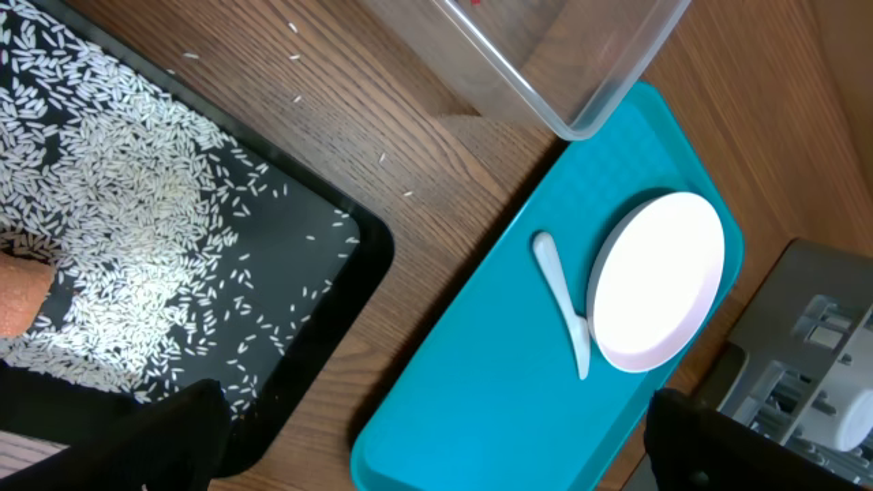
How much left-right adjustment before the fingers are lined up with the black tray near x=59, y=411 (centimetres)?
About 20.2cm left, I think.

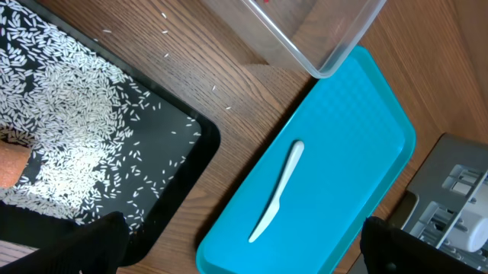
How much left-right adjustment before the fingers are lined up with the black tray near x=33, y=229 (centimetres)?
About 20.2cm left, I think.

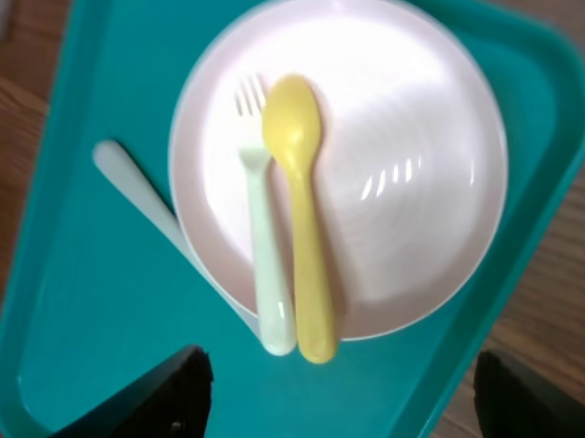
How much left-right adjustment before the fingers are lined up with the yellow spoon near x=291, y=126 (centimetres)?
About 3.0cm left, I think.

